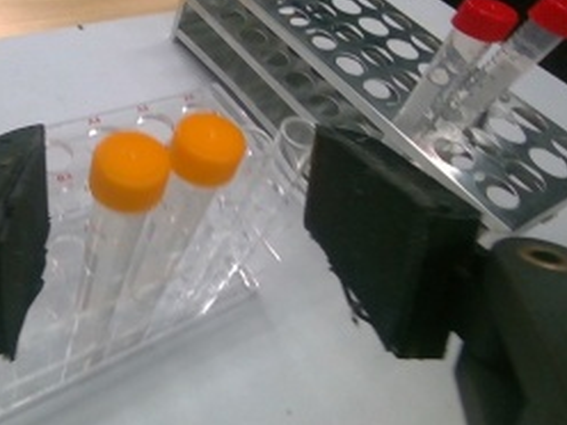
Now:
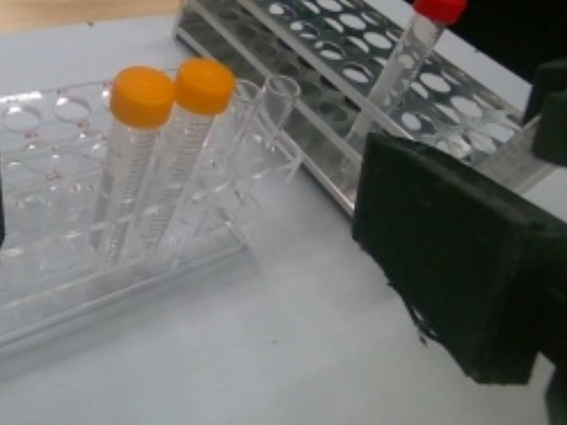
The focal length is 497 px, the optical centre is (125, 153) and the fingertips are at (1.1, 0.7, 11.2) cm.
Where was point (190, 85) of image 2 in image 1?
[190, 153]
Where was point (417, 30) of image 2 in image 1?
[458, 46]
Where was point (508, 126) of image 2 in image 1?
[556, 152]
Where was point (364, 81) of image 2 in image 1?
[387, 97]
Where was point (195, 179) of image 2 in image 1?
[200, 232]
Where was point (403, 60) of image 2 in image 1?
[437, 76]
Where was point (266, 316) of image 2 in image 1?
[279, 380]
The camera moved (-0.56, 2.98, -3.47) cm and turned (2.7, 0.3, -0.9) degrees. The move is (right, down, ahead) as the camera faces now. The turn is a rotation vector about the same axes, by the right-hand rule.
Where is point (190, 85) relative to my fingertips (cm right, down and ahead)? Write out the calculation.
In image 1: (190, 153)
Lens distortion: small
With the camera's turn undone = (190, 153) rotated by (-2.7, -0.3, 0.9) degrees = (187, 177)
Disparity in y = 177 − 85 = 92 px
Pixels from centre = 177 − 153 = 24 px
Depth = (focal length × move down − pixels from centre × move ahead) / disparity = (497 × 2.98 − 24 × (-3.47)) / 92 = (1481.06 − (-83.28)) / 92 = 1564.34 / 92 = 17.0 cm
Right of the camera = (x − centre x) × depth / focal length = (190 − 125) × 17.0 / 497 = 2.2 cm
Down from the camera = (y − centre y) × depth / focal length = (85 − 153) × 17.0 / 497 = -2.3 cm
From the fingertips = (right, down, depth) − fingertips = (2.2, -2.3, 17.0) − (1.1, 0.7, 11.2) = (1.1, -3.0, 5.8) cm
Is that point where the fingertips would close? no
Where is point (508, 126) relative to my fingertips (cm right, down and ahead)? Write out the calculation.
In image 1: (556, 152)
Lens distortion: small
With the camera's turn undone = (556, 152) rotated by (-2.7, -0.3, 0.9) degrees = (552, 182)
Disparity in y = 182 − 126 = 56 px
Pixels from centre = 182 − 153 = 29 px
Depth = (focal length × move down − pixels from centre × move ahead) / disparity = (497 × 2.98 − 29 × (-3.47)) / 56 = (1481.06 − (-100.63)) / 56 = 1581.69 / 56 = 28.2 cm
Right of the camera ≈ 22.0 cm
Down from the camera ≈ -1.6 cm
From the fingertips = (right, down, depth) − fingertips = (22.0, -1.6, 28.2) − (1.1, 0.7, 11.2) = (20.9, -2.3, 17.0) cm
Is that point where the fingertips would close? no
